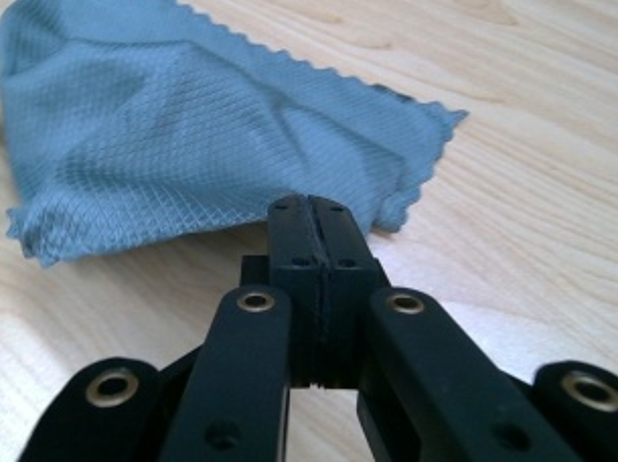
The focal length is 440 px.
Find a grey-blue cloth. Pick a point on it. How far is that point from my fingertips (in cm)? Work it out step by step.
Where the fingertips would meet: pixel (303, 244), depth ≈ 11.2 cm
Grey-blue cloth: pixel (128, 173), depth ≈ 14.9 cm
Ahead = object depth - fingertip depth = 14.9 - 11.2 = 3.7 cm
Right of the fingertips ≈ -5.6 cm
Down from the fingertips ≈ -2.2 cm
Distance = sqrt(ahead^2 + right^2 + down^2) = sqrt(3.7^2 + (-5.6)^2 + (-2.2)^2) = 7.1 cm
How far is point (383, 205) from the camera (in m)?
0.186
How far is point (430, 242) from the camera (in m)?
0.183
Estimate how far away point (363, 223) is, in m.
0.177
